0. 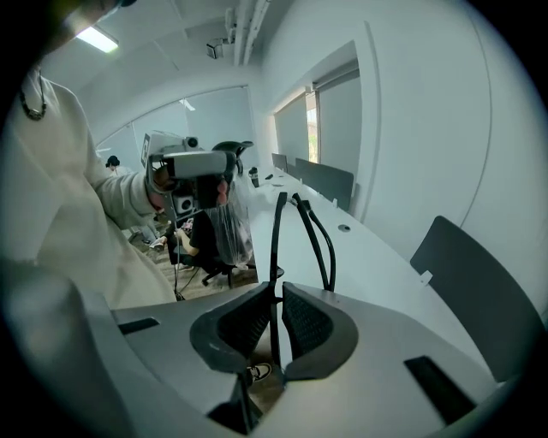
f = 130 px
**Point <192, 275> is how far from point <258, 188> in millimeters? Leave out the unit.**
1325

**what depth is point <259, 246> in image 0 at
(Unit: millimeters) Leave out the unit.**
613

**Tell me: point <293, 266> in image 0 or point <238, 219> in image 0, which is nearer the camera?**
point <293, 266> in image 0

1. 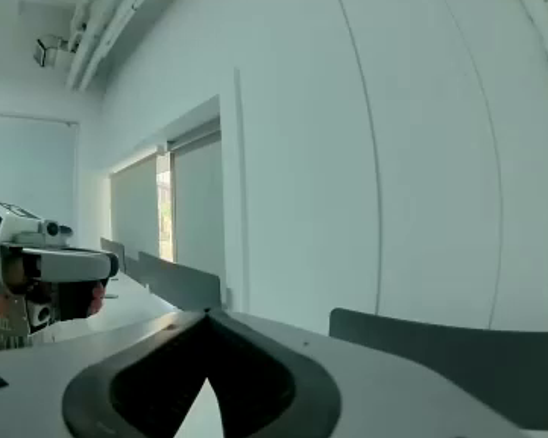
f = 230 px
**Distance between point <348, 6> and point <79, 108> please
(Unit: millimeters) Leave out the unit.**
2776

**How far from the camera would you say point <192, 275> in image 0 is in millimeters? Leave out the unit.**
1369

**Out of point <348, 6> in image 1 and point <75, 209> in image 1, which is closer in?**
point <348, 6> in image 1

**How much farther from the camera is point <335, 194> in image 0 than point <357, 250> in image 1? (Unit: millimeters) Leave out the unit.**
133

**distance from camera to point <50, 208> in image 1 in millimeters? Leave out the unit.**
1612

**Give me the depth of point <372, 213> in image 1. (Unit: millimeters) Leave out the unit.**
643

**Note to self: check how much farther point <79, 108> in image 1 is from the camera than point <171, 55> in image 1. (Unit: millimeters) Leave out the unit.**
626

